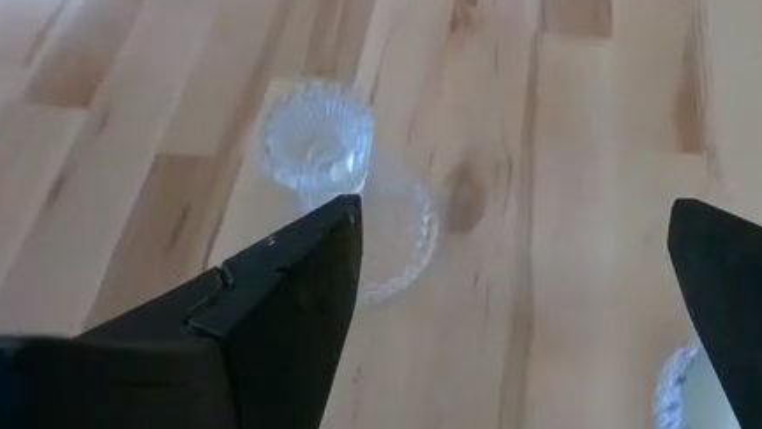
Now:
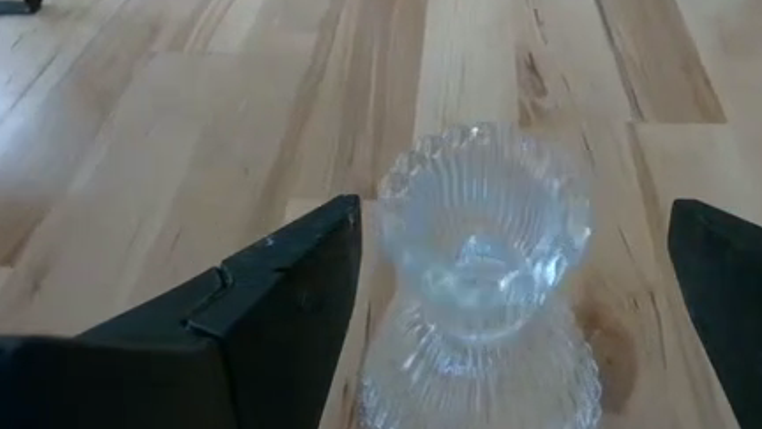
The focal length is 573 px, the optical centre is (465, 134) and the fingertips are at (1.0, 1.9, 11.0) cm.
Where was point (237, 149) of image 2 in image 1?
[236, 35]
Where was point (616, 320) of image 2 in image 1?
[481, 178]
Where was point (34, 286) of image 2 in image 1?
[102, 124]
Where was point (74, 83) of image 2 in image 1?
out of view
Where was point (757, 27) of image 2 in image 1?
out of view
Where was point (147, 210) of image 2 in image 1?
[171, 82]
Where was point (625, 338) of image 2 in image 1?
[483, 189]
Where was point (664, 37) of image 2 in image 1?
out of view
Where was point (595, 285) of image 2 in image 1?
[474, 154]
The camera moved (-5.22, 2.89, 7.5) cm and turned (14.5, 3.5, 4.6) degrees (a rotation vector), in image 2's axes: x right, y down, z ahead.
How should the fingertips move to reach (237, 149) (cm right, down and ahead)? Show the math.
Match in image 1: (236, 35)
Lens distortion: small
With the camera's turn undone = (236, 35) rotated by (-14.5, -3.5, -4.6) degrees = (195, 201)
Disparity in y = 201 - 149 = 52 px
Pixels from centre = 201 - 134 = 67 px
Depth = (focal length × move down - pixels from centre × move ahead) / disparity = (573 × 2.89 - 67 × 7.5) / 52 = (1655.97 - 502.5) / 52 = 1153.47 / 52 = 22.2 cm
Right of the camera = (x - centre x) × depth / focal length = (237 - 465) × 22.2 / 573 = -8.8 cm
Down from the camera = (y - centre y) × depth / focal length = (149 - 134) × 22.2 / 573 = 0.6 cm
From the fingertips = (right, down, depth) - fingertips = (-8.8, 0.6, 22.2) - (1.0, 1.9, 11.0) = (-9.8, -1.3, 11.2) cm
Would the fingertips close on that exact spot? no
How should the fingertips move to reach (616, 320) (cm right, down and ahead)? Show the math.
Match in image 1: (481, 178)
Lens distortion: small
With the camera's turn undone = (481, 178) rotated by (-14.5, -3.5, -4.6) degrees = (455, 330)
Disparity in x = 455 - 616 = -161 px
Pixels from centre = 455 - 465 = -10 px
Depth = (focal length × move right - pixels from centre × move ahead) / disparity = (573 × (-5.22) - (-10) × 7.5) / (-161) = (-2991.06 - (-75)) / (-161) = -2916.06 / (-161) = 18.1 cm
Right of the camera = (x - centre x) × depth / focal length = (616 - 465) × 18.1 / 573 = 4.8 cm
Down from the camera = (y - centre y) × depth / focal length = (320 - 134) × 18.1 / 573 = 5.9 cm
From the fingertips = (right, down, depth) - fingertips = (4.8, 5.9, 18.1) - (1.0, 1.9, 11.0) = (3.8, 4.0, 7.1) cm
Would the fingertips close on that exact spot? no
